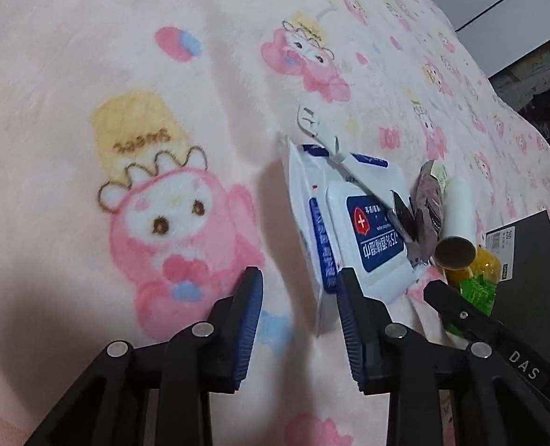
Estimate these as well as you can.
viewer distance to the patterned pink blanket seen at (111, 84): 4.1 inches
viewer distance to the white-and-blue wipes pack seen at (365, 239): 6.2 inches
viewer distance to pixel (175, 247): 4.2 inches
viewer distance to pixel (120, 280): 3.5 inches
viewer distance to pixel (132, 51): 4.5 inches
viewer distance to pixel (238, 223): 5.1 inches
